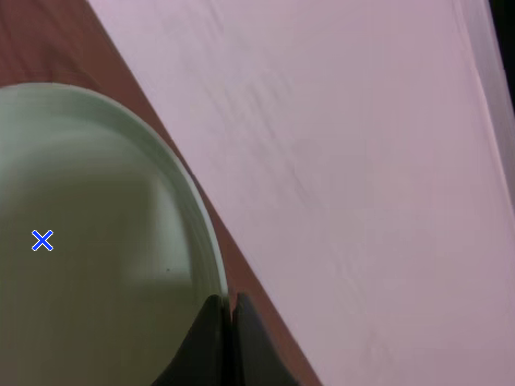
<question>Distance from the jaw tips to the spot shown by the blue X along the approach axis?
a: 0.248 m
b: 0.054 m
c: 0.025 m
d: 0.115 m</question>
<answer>b</answer>
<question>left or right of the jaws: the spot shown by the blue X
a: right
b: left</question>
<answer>b</answer>
